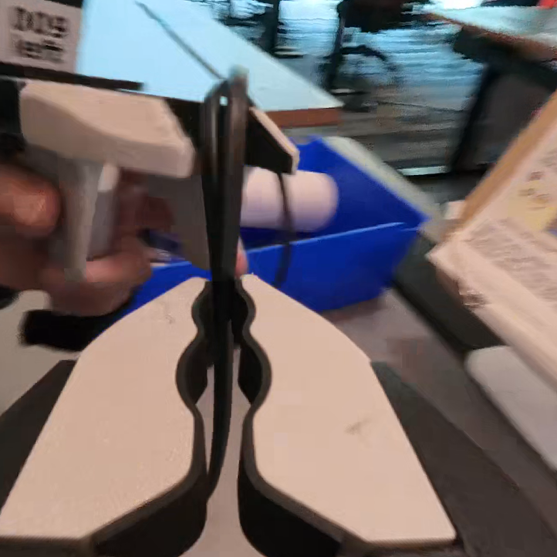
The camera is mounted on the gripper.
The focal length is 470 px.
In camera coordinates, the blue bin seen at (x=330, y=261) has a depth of 44 centimeters.
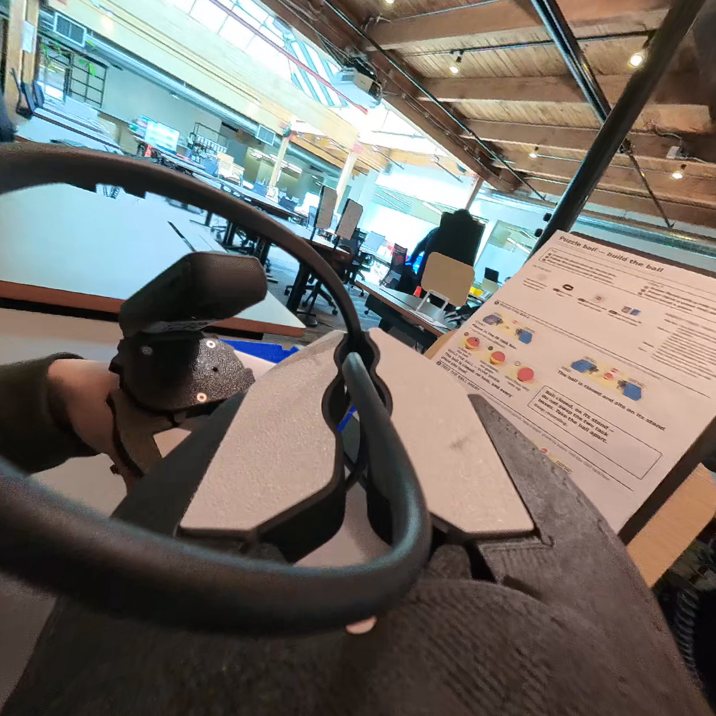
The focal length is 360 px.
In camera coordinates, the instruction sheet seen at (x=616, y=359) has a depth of 43 centimeters.
